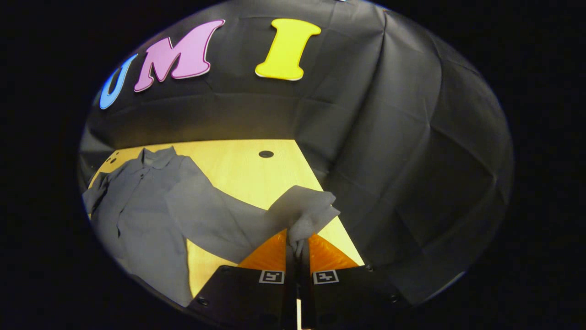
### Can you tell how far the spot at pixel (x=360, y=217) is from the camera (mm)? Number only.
530

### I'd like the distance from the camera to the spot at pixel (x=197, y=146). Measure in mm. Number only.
479

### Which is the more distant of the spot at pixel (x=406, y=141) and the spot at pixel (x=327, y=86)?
spot at pixel (x=327, y=86)

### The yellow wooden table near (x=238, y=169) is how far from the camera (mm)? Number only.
394

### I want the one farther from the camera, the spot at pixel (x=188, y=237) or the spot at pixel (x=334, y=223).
spot at pixel (x=334, y=223)

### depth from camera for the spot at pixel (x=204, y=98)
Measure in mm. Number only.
383

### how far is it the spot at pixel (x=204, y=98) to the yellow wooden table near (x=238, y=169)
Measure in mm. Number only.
319

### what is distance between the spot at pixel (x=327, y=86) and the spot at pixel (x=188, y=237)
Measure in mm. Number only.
609

